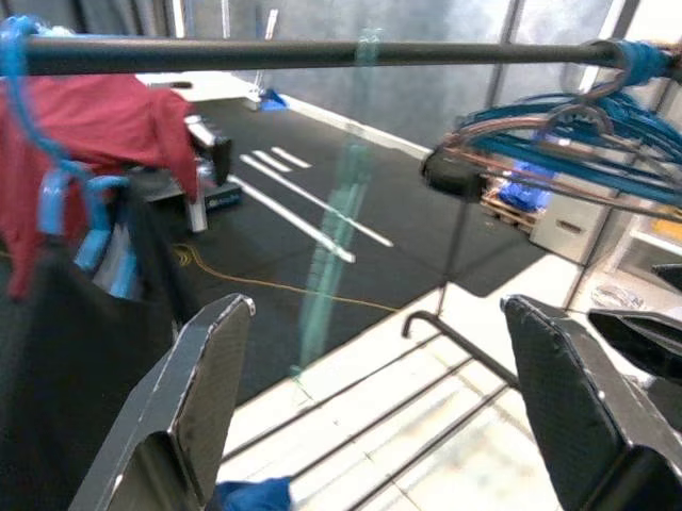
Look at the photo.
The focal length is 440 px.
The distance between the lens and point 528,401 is 9.3 cm.
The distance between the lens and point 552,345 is 8.4 cm.
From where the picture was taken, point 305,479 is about 87.7 cm away.
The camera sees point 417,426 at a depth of 100.0 cm.
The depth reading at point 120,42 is 17.8 cm.
